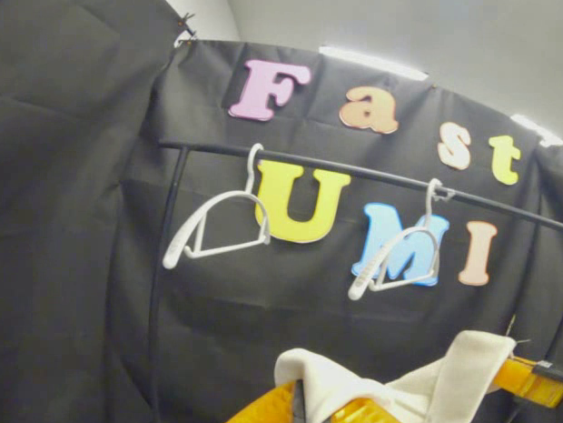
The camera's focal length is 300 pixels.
> how far away is the spot at pixel x=451, y=285 from the camera in this shot
Answer in a sentence.
It's roughly 100.6 centimeters from the lens.
> More than 200 centimeters between the camera and the spot at pixel x=484, y=127?
no
> Estimate the distance between the camera and the spot at pixel x=321, y=191. Tell me briefly.
Estimated at 102.5 centimeters.
> From this vantage point, how far off is the spot at pixel x=401, y=307? Tell me briefly.
Estimated at 100.0 centimeters.
> What is the depth value of the spot at pixel x=152, y=85? Tell me briefly.
Looks like 101.5 centimeters.
> how far apart the spot at pixel x=152, y=85 and the spot at pixel x=401, y=307
Answer in a sentence.
They're about 143.9 centimeters apart.
